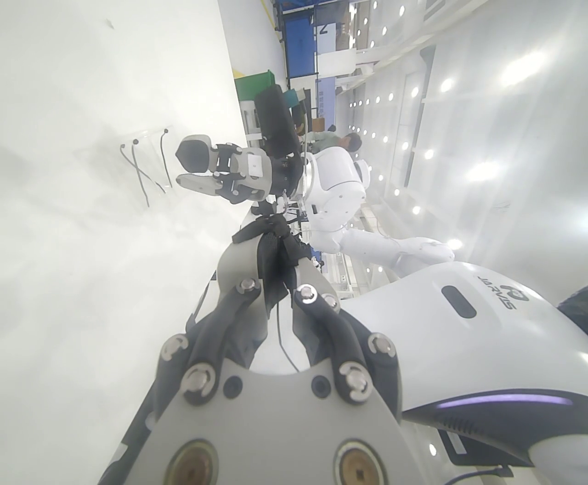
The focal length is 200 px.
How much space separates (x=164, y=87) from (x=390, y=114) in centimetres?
695.1

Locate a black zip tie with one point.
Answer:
(272, 234)

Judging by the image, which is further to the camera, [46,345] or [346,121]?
[346,121]

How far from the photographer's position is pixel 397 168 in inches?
220.61

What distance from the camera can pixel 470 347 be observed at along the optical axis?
30.4cm

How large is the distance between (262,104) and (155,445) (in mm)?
250

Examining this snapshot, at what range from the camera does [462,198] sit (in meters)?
4.151

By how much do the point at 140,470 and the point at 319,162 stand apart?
14.40 inches

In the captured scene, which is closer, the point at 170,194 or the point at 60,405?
the point at 60,405

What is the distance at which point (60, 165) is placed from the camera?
0.651ft

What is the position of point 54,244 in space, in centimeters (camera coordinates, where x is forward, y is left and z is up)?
(19.1, 21.3, -0.3)

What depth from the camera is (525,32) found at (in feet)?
10.197

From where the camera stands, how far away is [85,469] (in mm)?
209

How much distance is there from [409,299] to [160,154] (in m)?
0.520

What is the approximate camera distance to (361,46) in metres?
5.102

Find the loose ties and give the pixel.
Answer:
(137, 172)

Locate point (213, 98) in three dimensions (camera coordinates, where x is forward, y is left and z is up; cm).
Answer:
(51.6, 17.4, 36.0)

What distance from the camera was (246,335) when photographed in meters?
0.088
